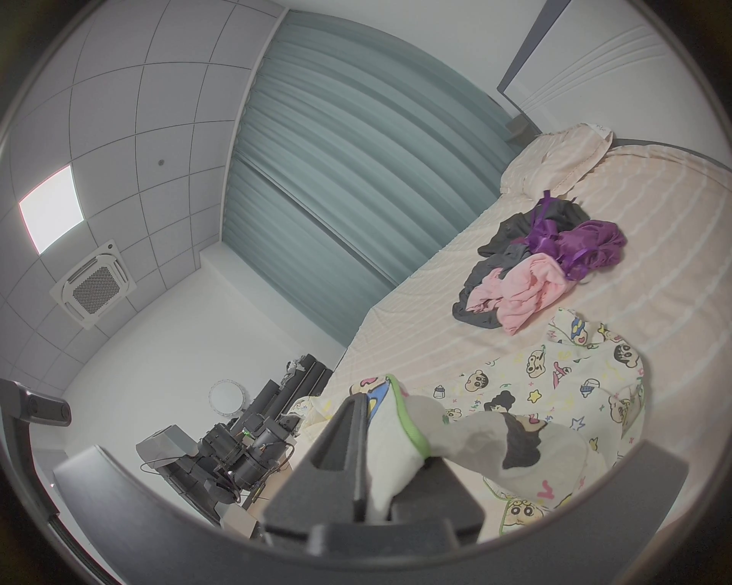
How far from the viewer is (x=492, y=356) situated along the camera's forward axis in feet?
1.282

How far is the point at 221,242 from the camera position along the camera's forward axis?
287.6 cm

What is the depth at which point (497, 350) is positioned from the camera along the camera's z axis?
1.285ft

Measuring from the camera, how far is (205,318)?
2511 mm

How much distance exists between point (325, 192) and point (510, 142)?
1.631 meters

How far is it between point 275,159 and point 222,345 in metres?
2.574

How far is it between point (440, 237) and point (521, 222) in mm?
1188

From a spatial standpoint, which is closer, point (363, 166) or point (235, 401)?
point (363, 166)

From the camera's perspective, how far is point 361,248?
1.963m

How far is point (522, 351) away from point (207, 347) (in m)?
3.367

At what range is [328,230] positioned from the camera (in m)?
2.003

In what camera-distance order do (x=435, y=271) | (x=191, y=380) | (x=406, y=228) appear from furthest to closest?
1. (x=191, y=380)
2. (x=406, y=228)
3. (x=435, y=271)

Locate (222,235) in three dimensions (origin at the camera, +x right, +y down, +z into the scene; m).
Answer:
(-2.416, -0.978, 2.838)

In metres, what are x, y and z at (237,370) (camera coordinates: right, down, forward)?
(-1.831, 1.113, 2.419)

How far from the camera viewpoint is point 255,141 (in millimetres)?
1659

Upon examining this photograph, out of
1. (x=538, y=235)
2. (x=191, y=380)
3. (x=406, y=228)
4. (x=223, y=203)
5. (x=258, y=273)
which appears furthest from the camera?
(x=258, y=273)

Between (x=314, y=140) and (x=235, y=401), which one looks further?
(x=235, y=401)

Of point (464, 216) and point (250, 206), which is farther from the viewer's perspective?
point (250, 206)

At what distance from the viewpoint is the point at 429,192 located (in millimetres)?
1422

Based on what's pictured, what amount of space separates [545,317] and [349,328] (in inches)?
101.18

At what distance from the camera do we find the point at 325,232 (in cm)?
201.4

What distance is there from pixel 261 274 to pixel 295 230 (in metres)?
1.225

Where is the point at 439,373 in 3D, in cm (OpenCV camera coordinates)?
(20.9, 22.5, 50.8)
